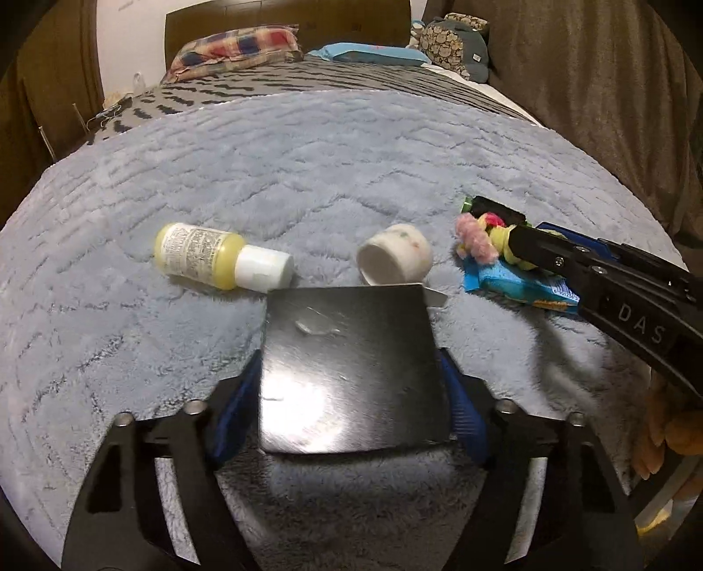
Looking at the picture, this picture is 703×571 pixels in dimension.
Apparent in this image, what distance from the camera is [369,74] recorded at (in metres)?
0.69

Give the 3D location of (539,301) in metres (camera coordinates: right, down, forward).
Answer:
(0.111, 0.011, 0.133)

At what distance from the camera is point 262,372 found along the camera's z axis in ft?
0.31

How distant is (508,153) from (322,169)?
10.92 inches

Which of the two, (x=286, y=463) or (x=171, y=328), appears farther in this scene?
(x=171, y=328)

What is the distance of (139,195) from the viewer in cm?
19.5

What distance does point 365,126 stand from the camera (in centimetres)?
29.8

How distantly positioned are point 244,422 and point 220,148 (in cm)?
29.0

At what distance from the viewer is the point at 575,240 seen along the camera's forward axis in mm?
120

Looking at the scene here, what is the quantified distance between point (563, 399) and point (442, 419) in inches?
3.28

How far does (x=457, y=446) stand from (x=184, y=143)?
40.4 cm

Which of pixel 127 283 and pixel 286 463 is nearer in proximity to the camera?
pixel 286 463

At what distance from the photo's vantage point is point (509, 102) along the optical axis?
2.627 ft

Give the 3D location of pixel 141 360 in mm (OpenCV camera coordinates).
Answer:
(-110, 41, 106)

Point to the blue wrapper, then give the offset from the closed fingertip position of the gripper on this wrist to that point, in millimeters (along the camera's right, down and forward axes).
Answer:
(518,290), offset (95, -30, 3)

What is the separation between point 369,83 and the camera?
57.3 centimetres

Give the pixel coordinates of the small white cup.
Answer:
(395,259)

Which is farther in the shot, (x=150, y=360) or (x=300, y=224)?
(x=300, y=224)

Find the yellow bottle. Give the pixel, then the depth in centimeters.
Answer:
(220, 257), 12.6 centimeters

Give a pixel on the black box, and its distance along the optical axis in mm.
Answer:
(352,369), 97 mm

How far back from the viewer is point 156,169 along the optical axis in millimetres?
227
